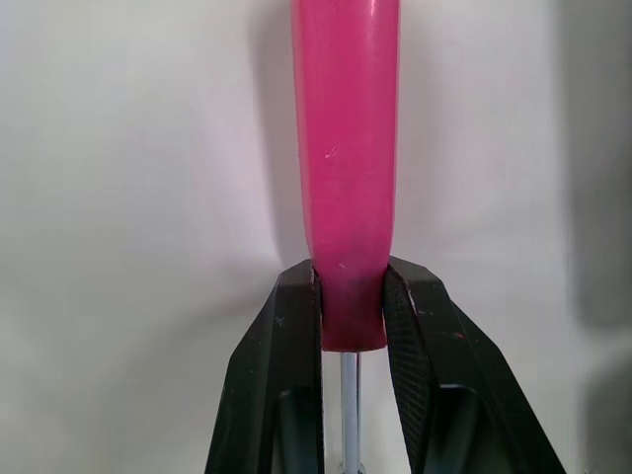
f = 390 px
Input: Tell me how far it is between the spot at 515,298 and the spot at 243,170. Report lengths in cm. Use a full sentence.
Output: Measured in 3D, the distance from the spot at 515,298 to the spot at 243,170 is 8.1 centimeters.
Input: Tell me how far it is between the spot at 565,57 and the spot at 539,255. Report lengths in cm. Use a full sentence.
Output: Measured in 3D, the distance from the spot at 565,57 to the spot at 539,255 is 4.8 centimeters.
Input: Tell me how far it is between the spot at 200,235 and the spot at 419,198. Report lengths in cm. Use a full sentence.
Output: Measured in 3D, the distance from the spot at 200,235 to the spot at 419,198 is 5.5 centimeters.
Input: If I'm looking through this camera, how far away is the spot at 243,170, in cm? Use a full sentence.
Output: Relative to the camera, the spot at 243,170 sits at a depth of 9.1 centimeters.
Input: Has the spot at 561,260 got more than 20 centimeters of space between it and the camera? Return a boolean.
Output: False
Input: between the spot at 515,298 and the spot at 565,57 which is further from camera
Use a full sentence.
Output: As for the spot at 515,298 and the spot at 565,57, the farther away is the spot at 515,298.
